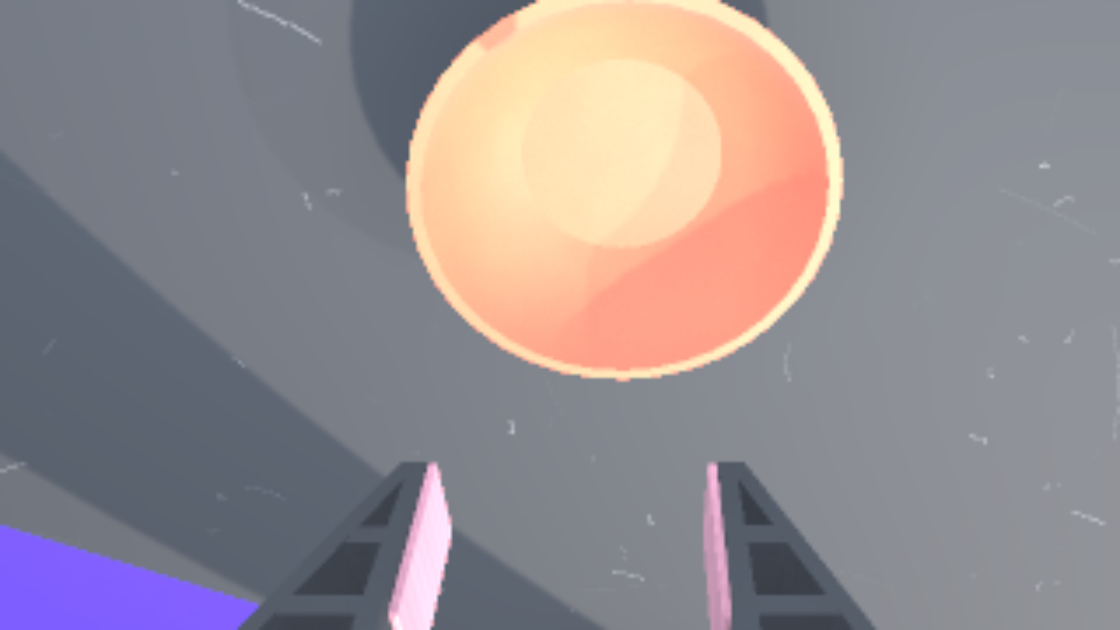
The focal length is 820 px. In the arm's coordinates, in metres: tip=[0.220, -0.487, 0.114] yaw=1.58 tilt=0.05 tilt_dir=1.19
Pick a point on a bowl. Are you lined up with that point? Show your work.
Bowl: pixel (624, 180)
Where the gripper would land: (578, 182)
Gap right in the image ≈ 0.012 m
Gap up in the image ≈ 0.000 m
Image right, in the arm's axes = (cos(yaw), sin(yaw)) = (cos(1.58), sin(1.58)) = (-0.009, 1.000)
Image up, in the arm's axes = (-sin(yaw), cos(yaw)) = (-1.000, -0.009)
Move = gap right * image right + gap up * image up = 0.012 * (-0.009, 1.000) + 0.000 * (-1.000, -0.009) = (0.000, 0.012) m
New position = tip + move = (0.220, -0.487) + (0.000, 0.012) = (0.220, -0.475) m
Length of the move = sqrt(0.000^2 + 0.012^2) = 0.012 m
Lined up (within 0.02 m)? 0.012 < 0.02, so yes
